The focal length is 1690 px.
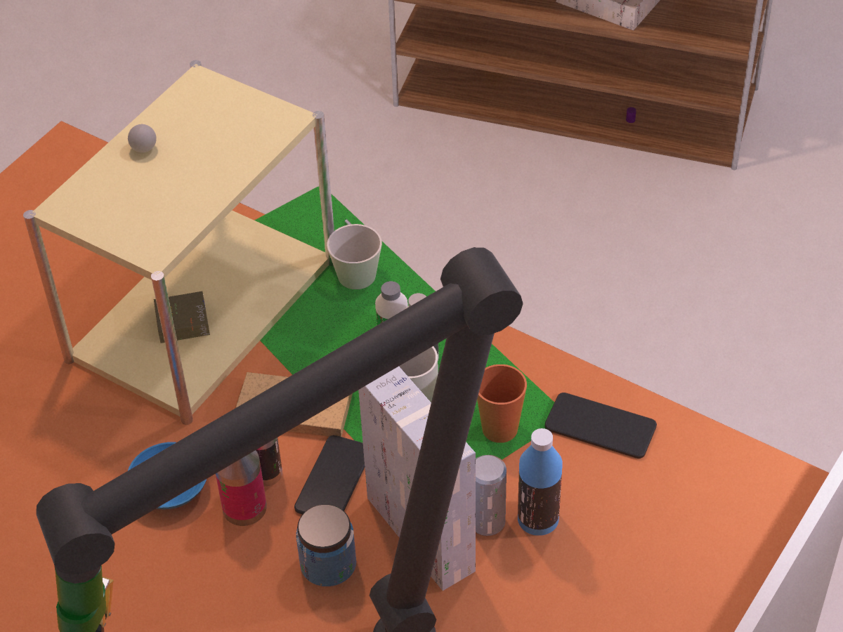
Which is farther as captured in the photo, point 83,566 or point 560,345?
point 560,345

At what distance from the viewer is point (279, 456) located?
2520 mm

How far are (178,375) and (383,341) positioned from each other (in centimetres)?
76.8

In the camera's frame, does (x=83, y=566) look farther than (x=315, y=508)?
No

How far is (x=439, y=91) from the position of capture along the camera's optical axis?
13.364 ft

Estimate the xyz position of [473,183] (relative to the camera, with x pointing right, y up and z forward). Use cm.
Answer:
(12.0, 30.5, 388.0)

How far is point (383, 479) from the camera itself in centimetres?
241.1

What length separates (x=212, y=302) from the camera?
2.769 metres

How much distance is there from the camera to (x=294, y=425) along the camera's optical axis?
1.842 metres

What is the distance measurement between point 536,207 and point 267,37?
90.3cm

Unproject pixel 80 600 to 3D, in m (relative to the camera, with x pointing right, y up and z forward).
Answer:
(-0.383, -0.319, 1.892)

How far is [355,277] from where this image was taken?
109.18 inches

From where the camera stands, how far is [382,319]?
2.677 m

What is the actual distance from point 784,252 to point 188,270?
1487 mm

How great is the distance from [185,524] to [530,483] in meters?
0.523

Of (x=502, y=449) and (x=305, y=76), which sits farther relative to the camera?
(x=305, y=76)

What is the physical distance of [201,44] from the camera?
4.241 m
